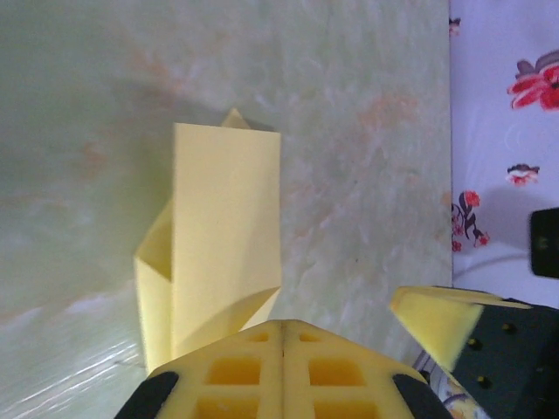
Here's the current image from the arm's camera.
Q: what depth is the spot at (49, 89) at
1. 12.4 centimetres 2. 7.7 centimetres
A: 1
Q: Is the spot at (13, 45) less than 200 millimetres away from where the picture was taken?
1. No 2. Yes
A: 2
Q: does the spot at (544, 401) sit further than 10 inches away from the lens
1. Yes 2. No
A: 2
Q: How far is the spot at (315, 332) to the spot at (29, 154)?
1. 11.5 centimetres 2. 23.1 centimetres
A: 1
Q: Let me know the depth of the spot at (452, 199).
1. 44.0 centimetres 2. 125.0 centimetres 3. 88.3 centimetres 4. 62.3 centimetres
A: 4
